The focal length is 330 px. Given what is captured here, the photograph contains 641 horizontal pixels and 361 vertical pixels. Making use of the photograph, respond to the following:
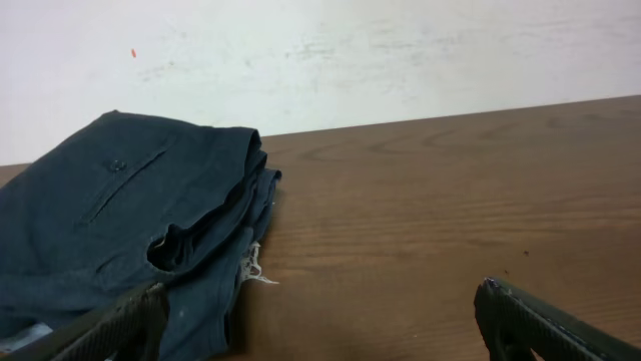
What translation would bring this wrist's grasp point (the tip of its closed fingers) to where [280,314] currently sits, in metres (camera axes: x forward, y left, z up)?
(0.187, 0.036, -0.082)

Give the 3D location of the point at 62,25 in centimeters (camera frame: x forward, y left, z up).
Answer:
(47.6, 38.5, 23.0)

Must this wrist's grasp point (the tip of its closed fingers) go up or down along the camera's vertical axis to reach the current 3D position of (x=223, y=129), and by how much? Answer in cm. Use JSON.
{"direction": "up", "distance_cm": 9.0}

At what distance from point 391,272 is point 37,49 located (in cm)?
60.2

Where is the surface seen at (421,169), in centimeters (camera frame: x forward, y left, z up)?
(47.2, -14.2, 1.6)

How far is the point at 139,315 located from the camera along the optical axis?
0.08m

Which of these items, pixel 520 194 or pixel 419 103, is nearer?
pixel 520 194

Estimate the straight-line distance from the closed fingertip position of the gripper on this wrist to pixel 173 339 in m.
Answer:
0.16

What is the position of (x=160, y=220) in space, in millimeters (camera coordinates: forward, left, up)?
(264, 132, -32)

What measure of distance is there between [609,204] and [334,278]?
0.34 m

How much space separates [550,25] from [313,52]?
42.0 cm

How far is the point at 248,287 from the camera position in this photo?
30.9 centimetres

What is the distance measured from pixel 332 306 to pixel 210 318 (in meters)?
0.11

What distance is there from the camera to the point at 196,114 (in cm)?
57.0

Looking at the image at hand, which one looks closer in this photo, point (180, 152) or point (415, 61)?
point (180, 152)

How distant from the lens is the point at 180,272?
223 mm

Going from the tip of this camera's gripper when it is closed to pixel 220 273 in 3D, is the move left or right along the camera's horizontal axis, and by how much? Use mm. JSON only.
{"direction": "left", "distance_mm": 76}

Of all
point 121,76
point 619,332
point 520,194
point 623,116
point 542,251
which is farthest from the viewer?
point 623,116

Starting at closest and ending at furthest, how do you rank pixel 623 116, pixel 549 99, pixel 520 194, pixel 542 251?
pixel 542 251, pixel 520 194, pixel 623 116, pixel 549 99

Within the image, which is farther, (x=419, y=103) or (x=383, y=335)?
(x=419, y=103)

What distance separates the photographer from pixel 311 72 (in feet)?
1.83

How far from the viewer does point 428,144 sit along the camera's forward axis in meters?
0.54

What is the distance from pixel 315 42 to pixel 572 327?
0.54 metres

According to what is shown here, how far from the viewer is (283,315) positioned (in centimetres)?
28.1

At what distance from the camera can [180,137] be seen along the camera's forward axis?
35.0 cm

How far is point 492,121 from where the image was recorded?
1.971 feet

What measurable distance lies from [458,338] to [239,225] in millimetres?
206
